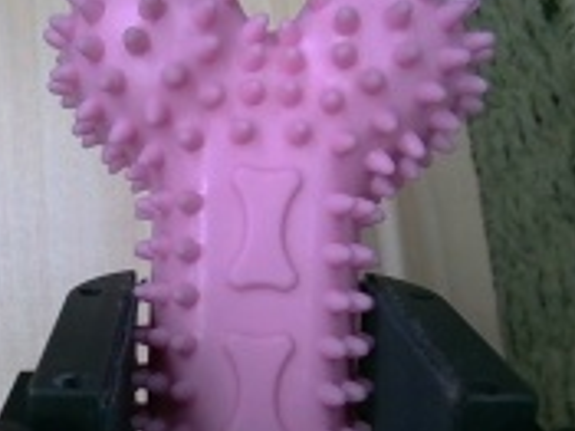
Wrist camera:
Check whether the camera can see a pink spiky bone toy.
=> yes
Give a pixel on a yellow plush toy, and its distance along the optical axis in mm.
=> I can't see the yellow plush toy here.
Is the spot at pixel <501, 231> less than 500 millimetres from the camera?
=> yes
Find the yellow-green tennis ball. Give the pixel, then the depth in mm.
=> The camera can't see the yellow-green tennis ball from here.
